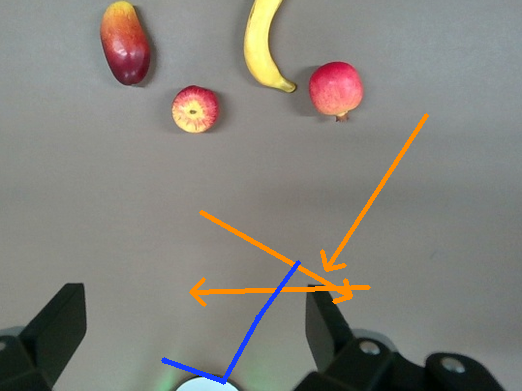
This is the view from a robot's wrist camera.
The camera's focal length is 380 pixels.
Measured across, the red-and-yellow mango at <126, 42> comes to 6.8 centimeters.
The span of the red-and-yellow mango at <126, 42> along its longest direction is 12.0 centimeters.
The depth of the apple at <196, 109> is 54.7 centimeters.
